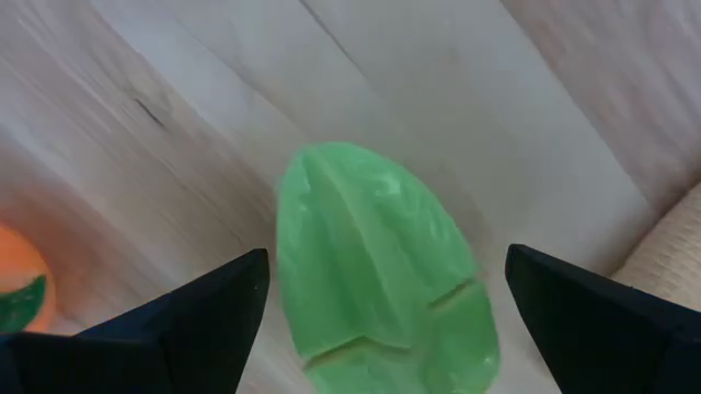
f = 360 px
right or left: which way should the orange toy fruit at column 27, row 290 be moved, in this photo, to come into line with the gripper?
right
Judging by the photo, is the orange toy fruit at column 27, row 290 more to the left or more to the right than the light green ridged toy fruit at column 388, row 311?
left
